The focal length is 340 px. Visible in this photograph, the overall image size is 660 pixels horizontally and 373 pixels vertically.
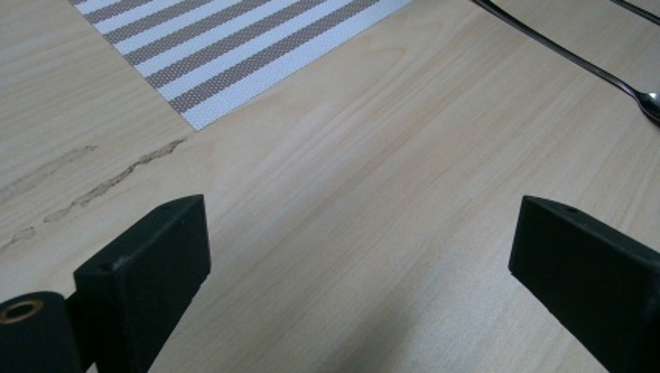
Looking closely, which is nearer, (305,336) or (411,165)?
(305,336)

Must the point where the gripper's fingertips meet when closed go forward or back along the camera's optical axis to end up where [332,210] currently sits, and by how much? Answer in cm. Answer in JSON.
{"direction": "forward", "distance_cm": 4.2}

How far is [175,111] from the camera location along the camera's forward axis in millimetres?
174

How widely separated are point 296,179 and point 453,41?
0.483 feet

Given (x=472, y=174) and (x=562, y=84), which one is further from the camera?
(x=562, y=84)

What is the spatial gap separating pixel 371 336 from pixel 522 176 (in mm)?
114

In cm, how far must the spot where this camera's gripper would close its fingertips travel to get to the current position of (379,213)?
4.6

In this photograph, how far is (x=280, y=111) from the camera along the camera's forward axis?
18.1cm

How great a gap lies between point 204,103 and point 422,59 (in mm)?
133

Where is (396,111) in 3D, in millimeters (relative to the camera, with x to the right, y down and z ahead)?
(37, -42, 188)

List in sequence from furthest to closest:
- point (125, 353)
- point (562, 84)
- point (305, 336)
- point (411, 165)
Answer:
point (562, 84) > point (411, 165) > point (305, 336) > point (125, 353)

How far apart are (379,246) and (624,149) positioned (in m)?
0.158

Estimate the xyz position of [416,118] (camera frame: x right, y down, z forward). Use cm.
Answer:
(4.8, -3.8, 18.7)

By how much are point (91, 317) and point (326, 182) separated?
0.113 meters

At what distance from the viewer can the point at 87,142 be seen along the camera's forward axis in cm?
16.1

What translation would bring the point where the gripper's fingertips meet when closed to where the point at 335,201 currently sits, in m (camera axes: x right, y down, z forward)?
(-0.007, -0.001, 0.044)

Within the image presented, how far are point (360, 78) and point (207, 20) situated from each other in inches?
4.06

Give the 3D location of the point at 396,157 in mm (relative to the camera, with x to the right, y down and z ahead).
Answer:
(34, -15, 173)

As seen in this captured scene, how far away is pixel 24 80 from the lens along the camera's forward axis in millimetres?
176

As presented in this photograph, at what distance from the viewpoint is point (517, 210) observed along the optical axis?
0.540 feet

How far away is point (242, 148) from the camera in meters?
0.167

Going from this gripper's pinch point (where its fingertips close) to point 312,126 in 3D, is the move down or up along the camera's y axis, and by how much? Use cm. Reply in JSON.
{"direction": "up", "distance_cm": 3.9}

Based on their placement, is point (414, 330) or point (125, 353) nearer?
point (125, 353)

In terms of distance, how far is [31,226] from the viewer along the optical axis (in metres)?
0.140

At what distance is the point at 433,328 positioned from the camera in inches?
5.30

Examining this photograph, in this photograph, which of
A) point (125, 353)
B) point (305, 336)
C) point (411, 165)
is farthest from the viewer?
point (411, 165)

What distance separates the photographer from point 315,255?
14.5 centimetres
